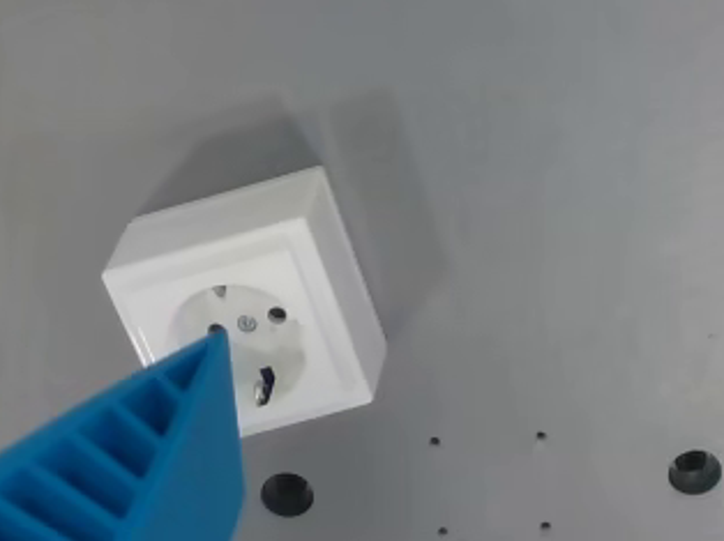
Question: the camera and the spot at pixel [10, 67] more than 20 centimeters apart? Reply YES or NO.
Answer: YES

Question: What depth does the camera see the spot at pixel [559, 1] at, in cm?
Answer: About 40.8 centimeters from the camera.

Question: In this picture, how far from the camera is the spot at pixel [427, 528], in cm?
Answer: Somewhere near 48.2 centimeters.

